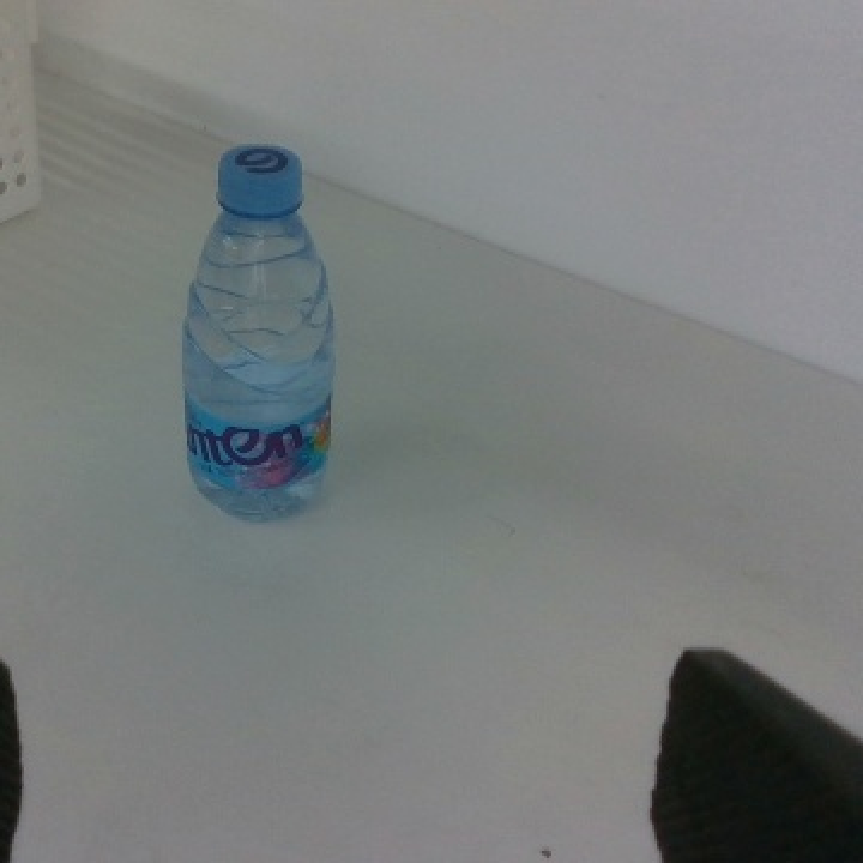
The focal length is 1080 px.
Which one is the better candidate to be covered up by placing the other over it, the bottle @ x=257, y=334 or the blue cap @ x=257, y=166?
the blue cap

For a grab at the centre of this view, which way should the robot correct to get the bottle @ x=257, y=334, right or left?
left

